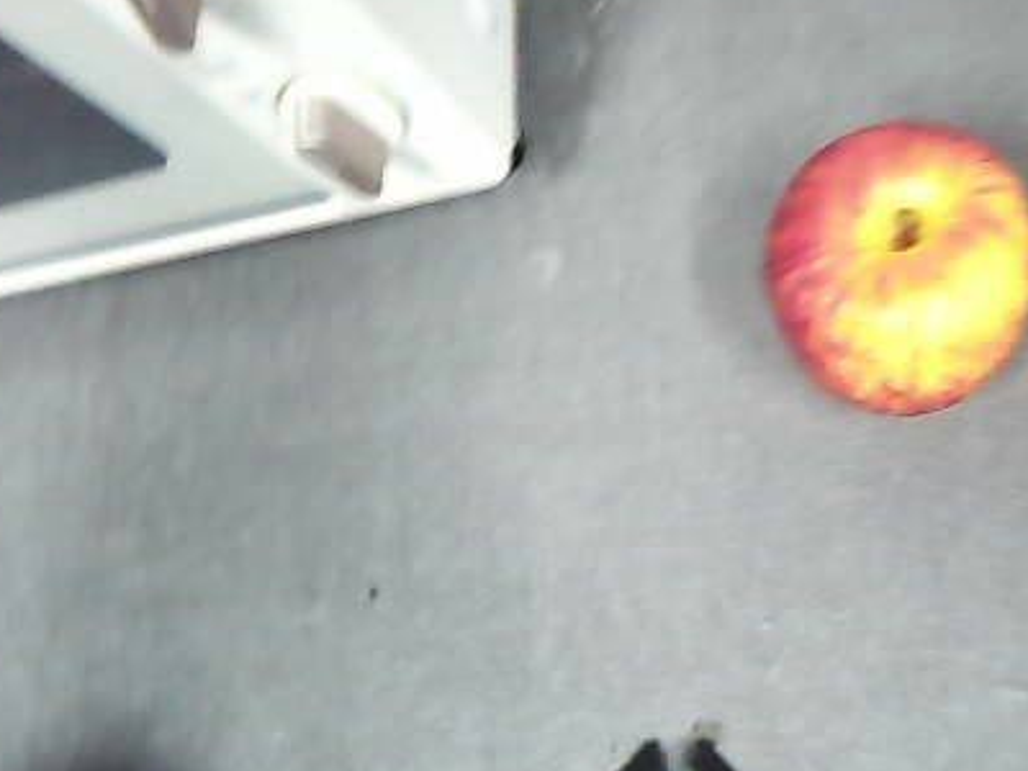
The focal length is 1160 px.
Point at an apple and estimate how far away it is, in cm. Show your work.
Pixel: (905, 268)
Edges: (843, 136), (971, 391)
Size in pixels = √((971 − 843)² + (391 − 136)²) = 285 px
True size ≈ 7.7 cm
Distance = focal length × true size ÷ size in pixels = 1160 × 7.7 ÷ 285 = 31.3 cm
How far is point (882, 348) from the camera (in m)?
0.303
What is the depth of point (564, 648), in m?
0.373
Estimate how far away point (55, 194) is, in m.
0.390
